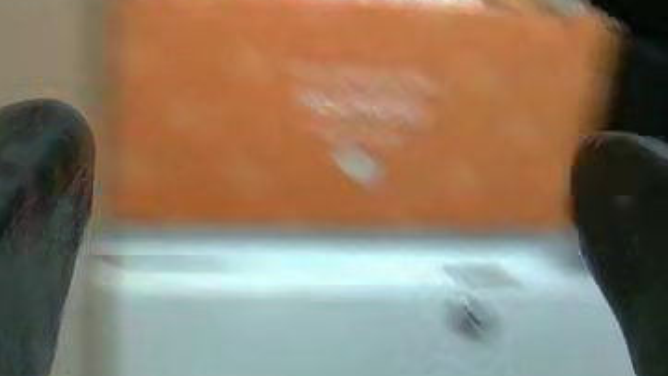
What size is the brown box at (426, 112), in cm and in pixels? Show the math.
True size ≈ 27.6 cm
Edge pixels: (110, 103), (597, 118)
Size in the image = √((597 − 110)² + (118 − 103)²) = 487 px
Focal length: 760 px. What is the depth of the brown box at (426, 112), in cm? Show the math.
Depth = focal length × true size ÷ size in the image = 760 × 27.6 ÷ 487 = 43.1 cm
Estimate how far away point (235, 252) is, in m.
0.444
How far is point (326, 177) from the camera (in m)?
0.438
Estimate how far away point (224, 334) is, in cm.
44.5
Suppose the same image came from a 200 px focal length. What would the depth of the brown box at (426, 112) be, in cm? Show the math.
Depth = focal length × true size ÷ size in the image = 200 × 27.6 ÷ 487 = 11.3 cm
